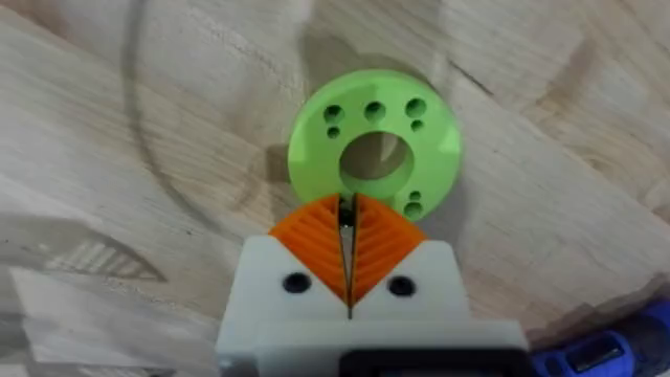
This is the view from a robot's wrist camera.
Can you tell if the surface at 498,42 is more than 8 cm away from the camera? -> Yes
